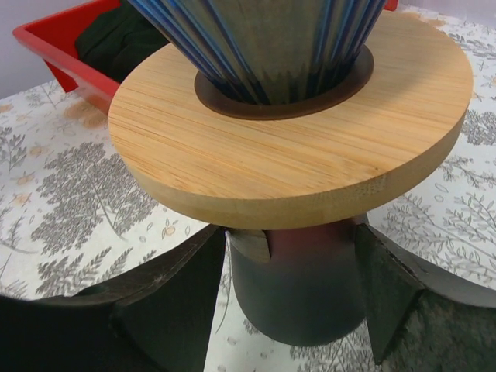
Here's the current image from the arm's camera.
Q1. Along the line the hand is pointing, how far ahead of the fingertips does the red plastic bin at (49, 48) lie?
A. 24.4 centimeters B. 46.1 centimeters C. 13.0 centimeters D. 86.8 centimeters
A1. A

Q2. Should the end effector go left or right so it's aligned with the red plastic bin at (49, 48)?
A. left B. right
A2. A

